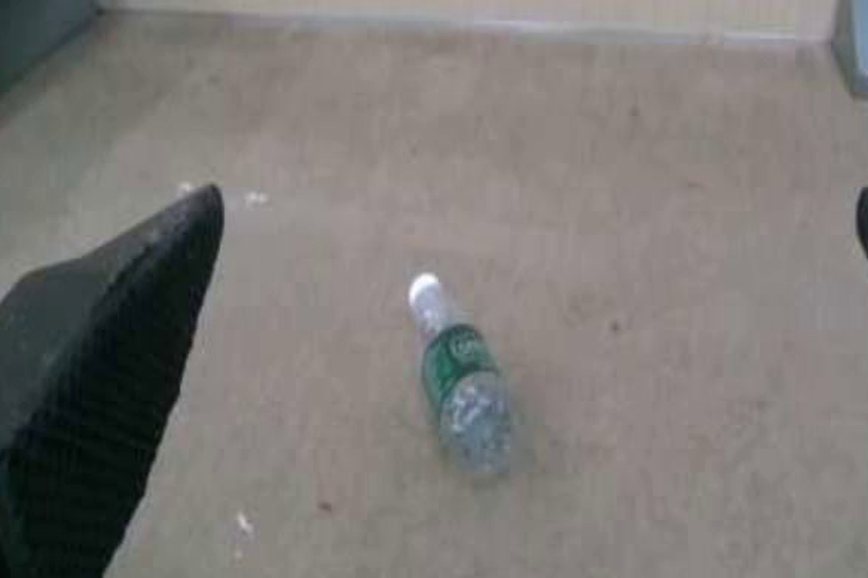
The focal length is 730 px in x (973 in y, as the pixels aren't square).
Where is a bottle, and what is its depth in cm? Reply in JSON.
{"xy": [467, 390], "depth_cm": 51.8}
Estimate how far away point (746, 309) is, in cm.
66.0
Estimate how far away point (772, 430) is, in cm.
56.2
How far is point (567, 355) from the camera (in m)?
0.63
